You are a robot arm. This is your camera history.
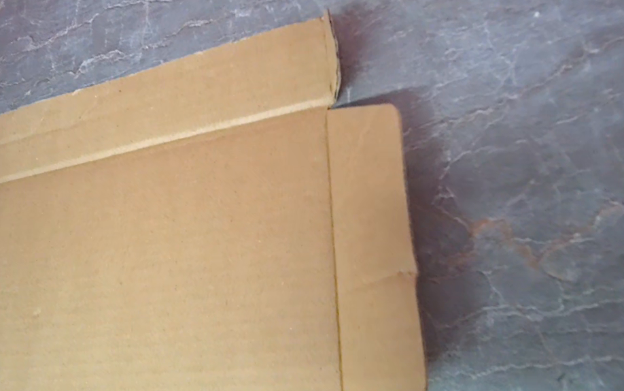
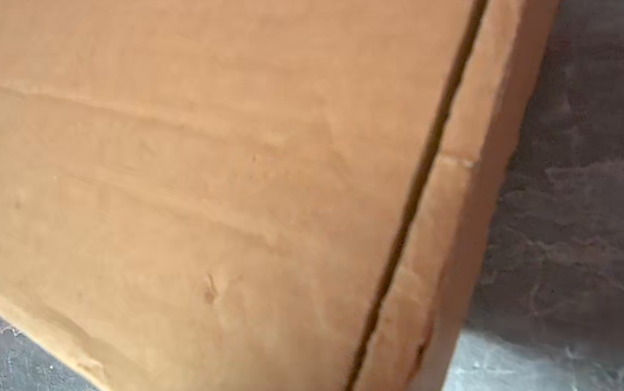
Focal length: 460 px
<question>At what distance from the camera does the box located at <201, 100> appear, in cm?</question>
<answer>10.9 cm</answer>
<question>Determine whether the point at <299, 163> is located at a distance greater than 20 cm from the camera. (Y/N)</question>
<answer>N</answer>
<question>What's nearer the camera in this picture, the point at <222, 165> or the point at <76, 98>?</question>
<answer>The point at <222, 165></answer>
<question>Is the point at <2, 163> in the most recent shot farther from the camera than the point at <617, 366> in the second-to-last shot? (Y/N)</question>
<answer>N</answer>
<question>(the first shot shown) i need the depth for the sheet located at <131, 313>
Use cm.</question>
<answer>24.2 cm</answer>
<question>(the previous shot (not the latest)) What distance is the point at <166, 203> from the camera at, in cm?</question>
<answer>26.0 cm</answer>
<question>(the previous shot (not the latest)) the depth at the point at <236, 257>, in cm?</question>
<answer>23.5 cm</answer>
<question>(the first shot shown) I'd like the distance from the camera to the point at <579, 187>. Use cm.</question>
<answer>20.0 cm</answer>
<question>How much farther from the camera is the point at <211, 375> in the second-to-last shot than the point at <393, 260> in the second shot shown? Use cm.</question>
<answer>13.6 cm</answer>
